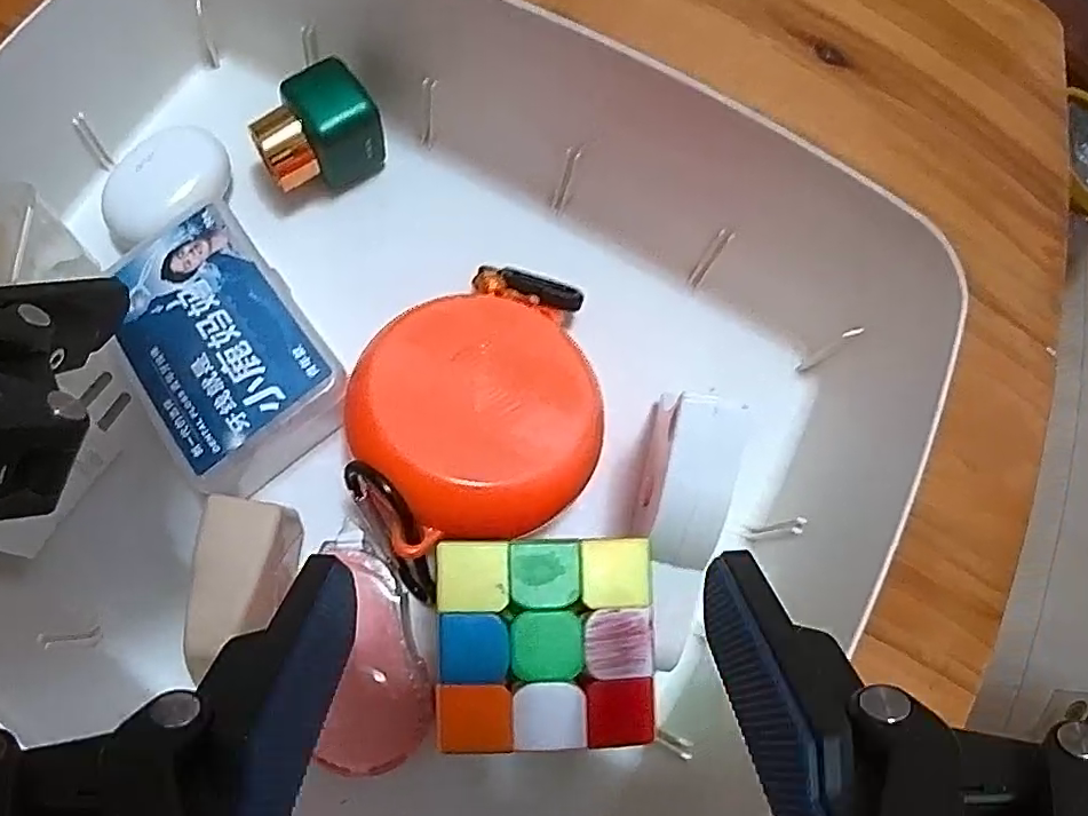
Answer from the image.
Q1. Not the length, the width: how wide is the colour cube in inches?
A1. about 2.1 in

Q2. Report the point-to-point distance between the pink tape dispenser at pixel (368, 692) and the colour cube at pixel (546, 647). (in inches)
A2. about 2.5 in

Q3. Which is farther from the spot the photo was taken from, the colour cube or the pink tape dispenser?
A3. the pink tape dispenser

